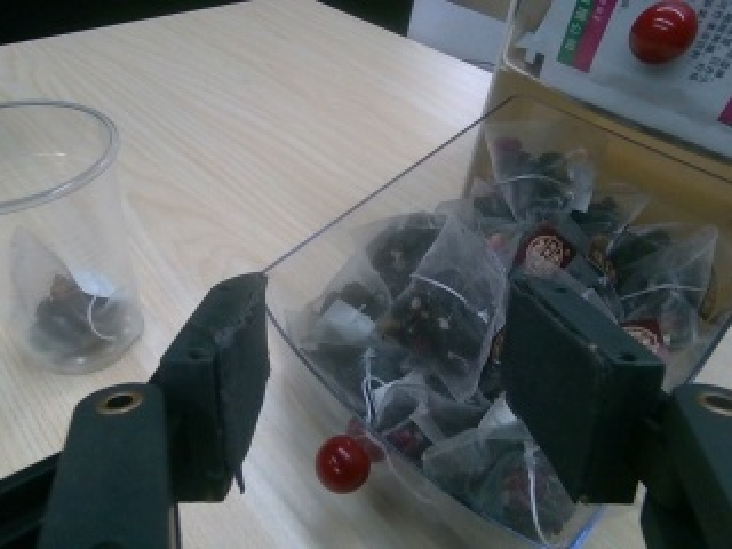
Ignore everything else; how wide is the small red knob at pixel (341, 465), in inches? 0.7 inches
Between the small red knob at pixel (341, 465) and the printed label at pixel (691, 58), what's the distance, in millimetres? The distance is about 163 millimetres.
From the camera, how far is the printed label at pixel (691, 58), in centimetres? Its depth is about 14.9 centimetres.
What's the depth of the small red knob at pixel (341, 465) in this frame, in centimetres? The camera is 15.4 centimetres from the small red knob at pixel (341, 465).
